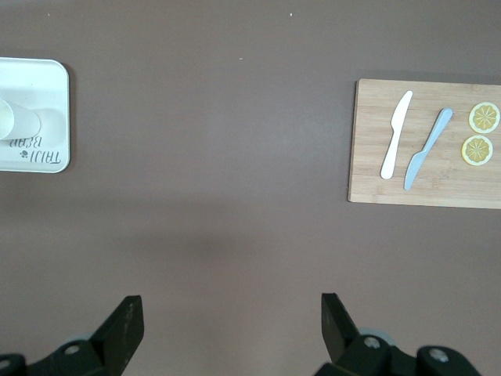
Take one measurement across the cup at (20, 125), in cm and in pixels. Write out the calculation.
True size ≈ 5.9 cm
Edge pixels: (20, 106), (20, 138)
Size in the image = 138 - 106 = 32 px
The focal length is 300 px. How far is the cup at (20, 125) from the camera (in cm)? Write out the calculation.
Distance = focal length × true size / size in the image = 300 × 5.9 / 32 = 55.3 cm
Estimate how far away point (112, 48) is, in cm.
58.8
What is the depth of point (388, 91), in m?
0.576
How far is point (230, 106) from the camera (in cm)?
59.7
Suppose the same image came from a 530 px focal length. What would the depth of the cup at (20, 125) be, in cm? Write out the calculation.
Distance = focal length × true size / size in the image = 530 × 5.9 / 32 = 97.7 cm
